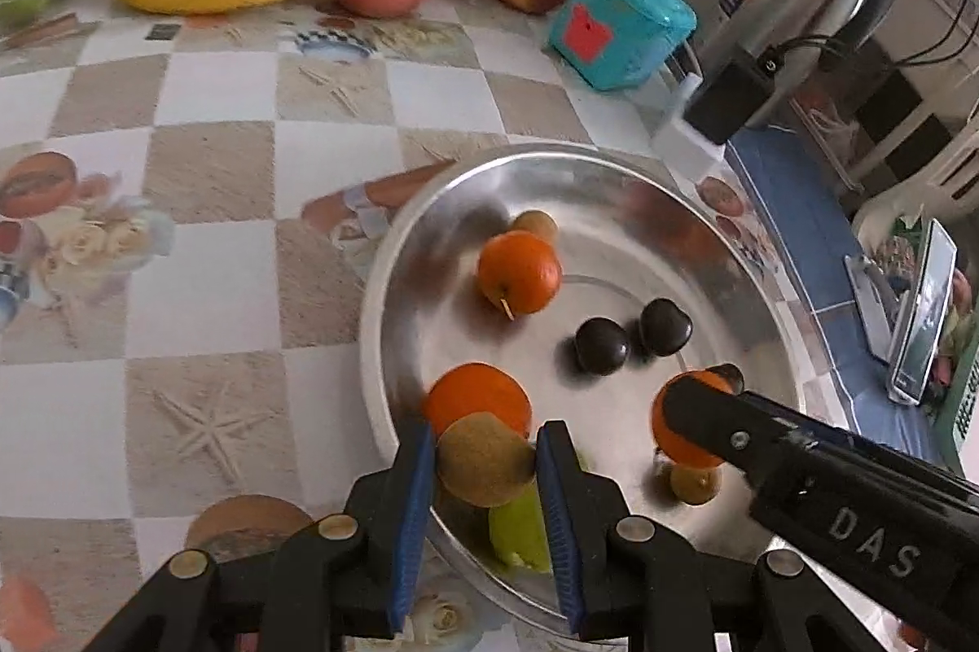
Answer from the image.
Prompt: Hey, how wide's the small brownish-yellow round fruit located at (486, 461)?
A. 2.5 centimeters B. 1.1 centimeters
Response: A

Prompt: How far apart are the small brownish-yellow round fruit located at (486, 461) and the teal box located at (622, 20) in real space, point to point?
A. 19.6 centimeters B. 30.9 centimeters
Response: B

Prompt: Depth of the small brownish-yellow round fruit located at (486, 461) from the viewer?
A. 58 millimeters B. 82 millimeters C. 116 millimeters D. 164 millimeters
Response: C

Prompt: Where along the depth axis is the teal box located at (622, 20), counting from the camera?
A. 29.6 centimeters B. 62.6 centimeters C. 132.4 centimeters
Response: A

